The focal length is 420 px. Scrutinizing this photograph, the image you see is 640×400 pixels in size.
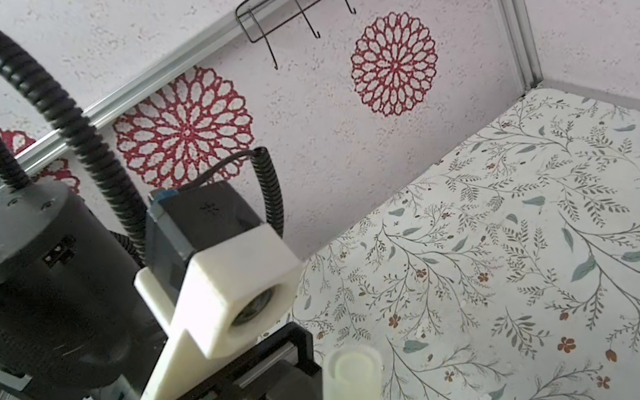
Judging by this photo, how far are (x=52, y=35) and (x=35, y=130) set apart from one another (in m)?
0.13

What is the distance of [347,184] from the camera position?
0.81 meters

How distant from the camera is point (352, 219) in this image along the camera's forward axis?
84.4 centimetres

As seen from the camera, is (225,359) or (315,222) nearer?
(225,359)

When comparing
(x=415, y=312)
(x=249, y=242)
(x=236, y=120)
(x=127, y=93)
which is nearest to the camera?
(x=249, y=242)

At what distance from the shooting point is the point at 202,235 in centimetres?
13.5

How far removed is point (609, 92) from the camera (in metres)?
0.66

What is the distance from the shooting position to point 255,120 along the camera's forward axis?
0.72m

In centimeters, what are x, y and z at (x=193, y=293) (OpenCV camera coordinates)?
(-3.8, 2.7, 13.2)

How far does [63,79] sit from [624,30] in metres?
0.82

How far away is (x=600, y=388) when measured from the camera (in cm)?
35.8

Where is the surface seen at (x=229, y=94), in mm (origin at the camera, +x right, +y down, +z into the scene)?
(-144, -161, 695)

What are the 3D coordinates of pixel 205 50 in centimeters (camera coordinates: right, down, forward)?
(-16.6, -20.9, 63.6)

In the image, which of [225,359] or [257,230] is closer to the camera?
[257,230]

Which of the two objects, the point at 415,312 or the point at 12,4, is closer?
the point at 415,312

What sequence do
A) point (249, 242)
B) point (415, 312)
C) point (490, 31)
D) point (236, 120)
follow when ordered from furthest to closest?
point (490, 31)
point (236, 120)
point (415, 312)
point (249, 242)

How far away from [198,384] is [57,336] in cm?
6.0

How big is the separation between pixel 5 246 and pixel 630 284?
0.51 m

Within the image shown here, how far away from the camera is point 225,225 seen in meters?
0.14

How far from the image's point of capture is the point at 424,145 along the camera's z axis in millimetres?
820

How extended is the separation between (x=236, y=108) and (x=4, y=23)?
0.31 metres

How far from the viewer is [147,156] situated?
701 millimetres

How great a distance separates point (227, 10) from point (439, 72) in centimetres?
39.1
